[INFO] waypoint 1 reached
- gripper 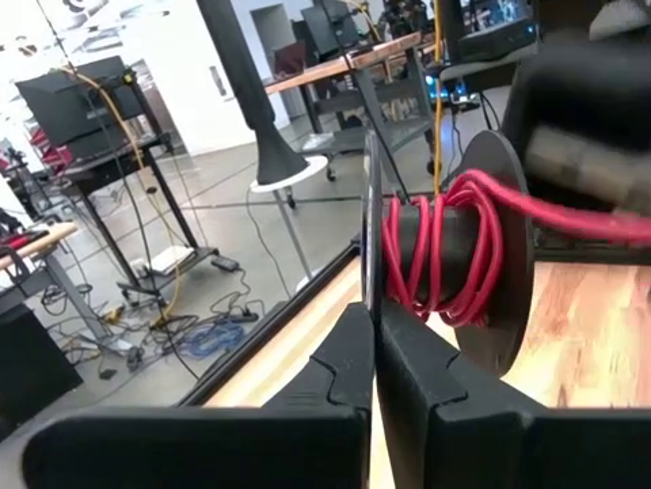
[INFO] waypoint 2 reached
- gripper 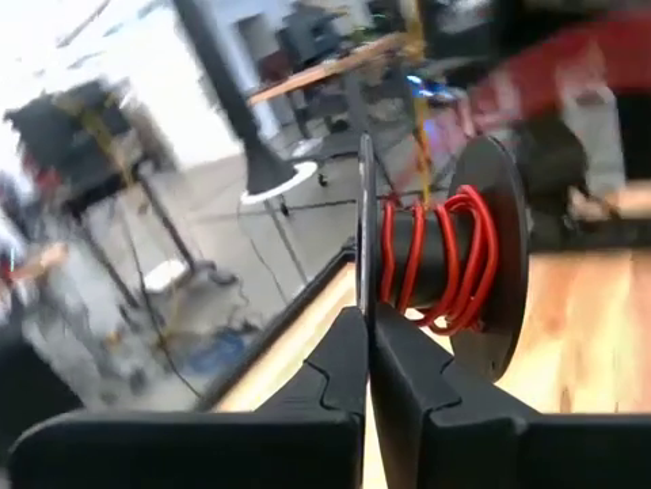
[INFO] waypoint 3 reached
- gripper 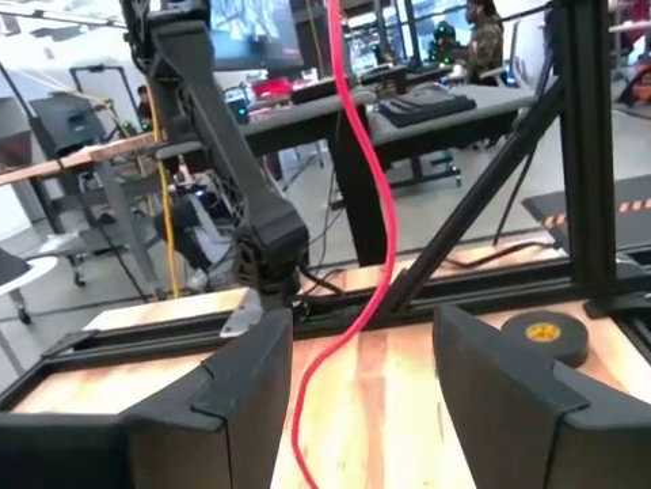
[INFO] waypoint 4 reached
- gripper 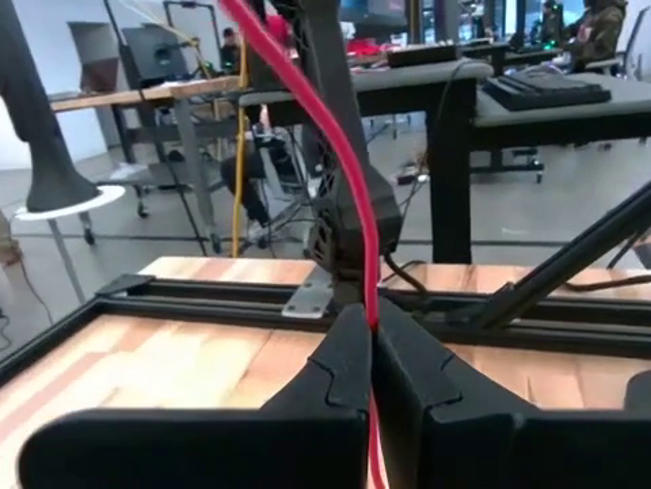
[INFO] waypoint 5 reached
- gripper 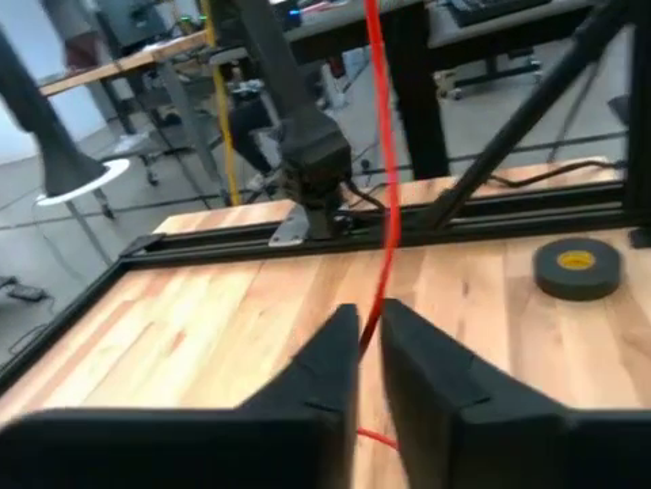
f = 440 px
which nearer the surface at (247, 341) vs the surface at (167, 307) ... The surface at (247, 341)
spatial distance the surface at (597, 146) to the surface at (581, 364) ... 2.12 m
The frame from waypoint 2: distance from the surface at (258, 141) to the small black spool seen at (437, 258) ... 1.96 m
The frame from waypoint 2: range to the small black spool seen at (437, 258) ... 0.13 m
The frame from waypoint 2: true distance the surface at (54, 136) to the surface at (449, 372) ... 2.71 m
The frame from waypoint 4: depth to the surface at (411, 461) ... 0.07 m
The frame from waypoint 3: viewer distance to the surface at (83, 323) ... 2.62 m
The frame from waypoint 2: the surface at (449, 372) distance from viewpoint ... 0.07 m
